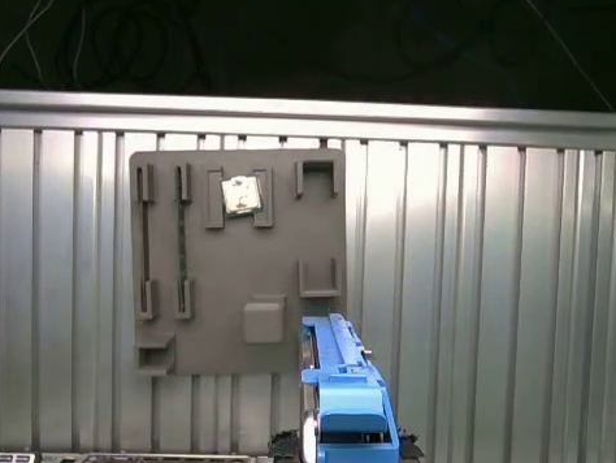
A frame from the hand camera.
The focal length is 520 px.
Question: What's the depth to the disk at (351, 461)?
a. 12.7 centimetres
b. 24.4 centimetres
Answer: a.

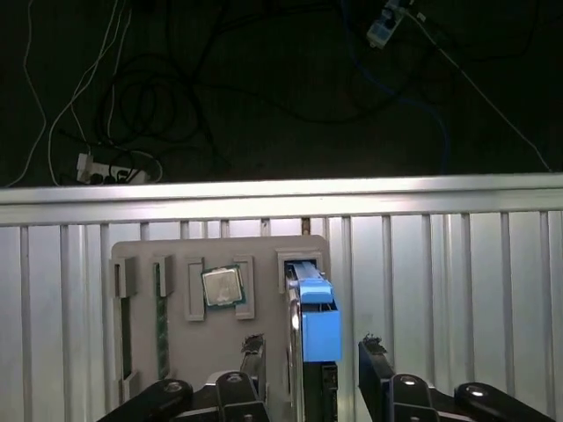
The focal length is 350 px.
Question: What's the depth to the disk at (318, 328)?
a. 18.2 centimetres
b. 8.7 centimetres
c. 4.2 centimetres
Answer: a.

